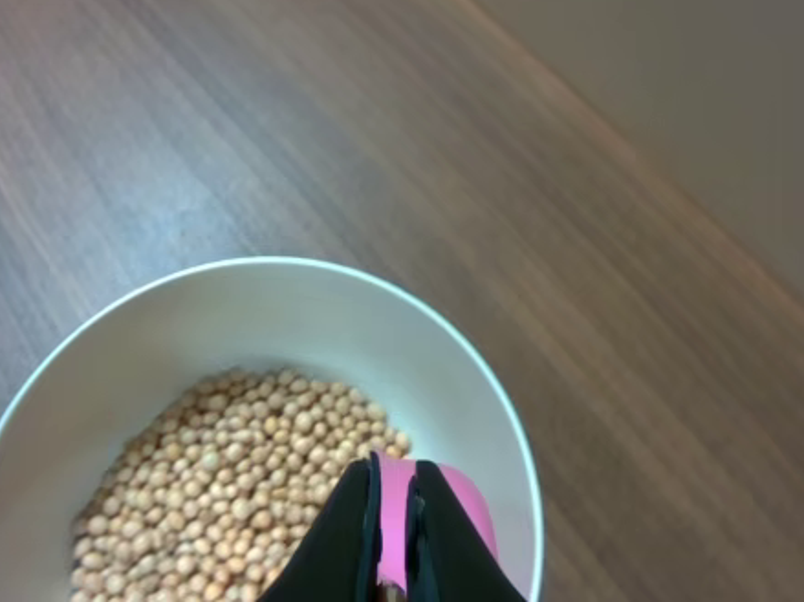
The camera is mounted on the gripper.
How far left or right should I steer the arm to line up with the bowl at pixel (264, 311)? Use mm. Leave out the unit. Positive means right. -52
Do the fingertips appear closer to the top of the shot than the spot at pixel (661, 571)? yes
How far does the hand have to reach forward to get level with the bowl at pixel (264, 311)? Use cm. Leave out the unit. 13
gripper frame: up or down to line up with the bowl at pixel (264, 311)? down
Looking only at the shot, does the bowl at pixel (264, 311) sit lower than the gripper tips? no
